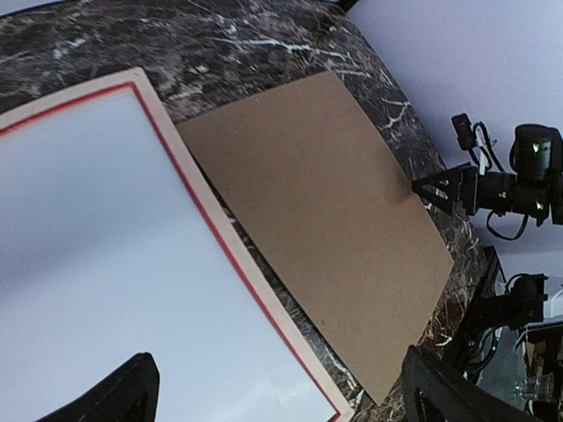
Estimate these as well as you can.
Prompt: Find the distance between the point at (376, 344) and the camera. Report lengths in inches. Tell me briefly.
Response: 13.1 inches, roughly.

Prompt: What is the depth value of the point at (344, 284) (inches)? Tell me briefly.
Response: 13.2 inches from the camera.

Prompt: Roughly how much farther back than the point at (183, 71) is the point at (333, 61) (inches)? Tell me briefly.
Response: Roughly 6.5 inches farther from the camera.

Prompt: How far is it from the point at (88, 174) over to the point at (442, 94) (inches)? Tell me briefly.
Response: Estimated: 27.3 inches.

Prompt: Depth of the point at (442, 94) from the viewer (inches)? Answer in a sentence.
Response: It's roughly 22.9 inches from the lens.

Prompt: Give me the direct distance from the point at (344, 284) to the point at (376, 344). Report lengths in inches. Tell me briefly.
Response: Approximately 3.6 inches.

Prompt: Which is closer: the point at (447, 104), the point at (88, 174)? Answer in a sentence.
Response: The closer one is the point at (88, 174).

